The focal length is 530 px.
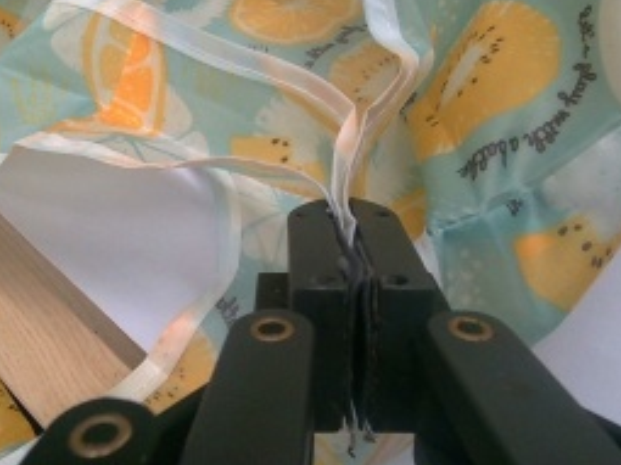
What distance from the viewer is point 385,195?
157 mm

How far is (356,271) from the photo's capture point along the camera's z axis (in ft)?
0.29

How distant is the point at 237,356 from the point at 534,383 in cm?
3.5

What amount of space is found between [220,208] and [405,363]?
0.10 m

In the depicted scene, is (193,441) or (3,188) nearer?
(193,441)

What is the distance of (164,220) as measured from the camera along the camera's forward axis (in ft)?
0.57

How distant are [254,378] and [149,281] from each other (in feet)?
0.38

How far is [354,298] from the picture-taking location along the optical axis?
0.278ft

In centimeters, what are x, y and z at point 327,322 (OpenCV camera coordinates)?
(0.3, 1.3, 8.0)

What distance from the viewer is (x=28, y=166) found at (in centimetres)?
18.4

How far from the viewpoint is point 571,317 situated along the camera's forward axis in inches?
5.49

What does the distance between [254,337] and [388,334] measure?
0.076ft

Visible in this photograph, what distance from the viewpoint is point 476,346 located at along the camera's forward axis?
2.71 inches

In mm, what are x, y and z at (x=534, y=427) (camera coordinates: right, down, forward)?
(23, 20, 56)

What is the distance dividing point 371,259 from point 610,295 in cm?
9.8

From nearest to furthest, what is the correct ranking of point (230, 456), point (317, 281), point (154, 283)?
point (230, 456) < point (317, 281) < point (154, 283)

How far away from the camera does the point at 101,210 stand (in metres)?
0.18

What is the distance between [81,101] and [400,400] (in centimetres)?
15.4

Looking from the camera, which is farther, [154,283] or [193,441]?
[154,283]

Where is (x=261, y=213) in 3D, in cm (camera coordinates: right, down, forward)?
(-1.5, -0.6, 16.5)

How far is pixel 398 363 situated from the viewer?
0.266 feet

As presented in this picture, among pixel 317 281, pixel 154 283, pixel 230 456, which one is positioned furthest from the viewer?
pixel 154 283

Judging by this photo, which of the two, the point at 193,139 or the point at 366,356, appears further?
the point at 193,139
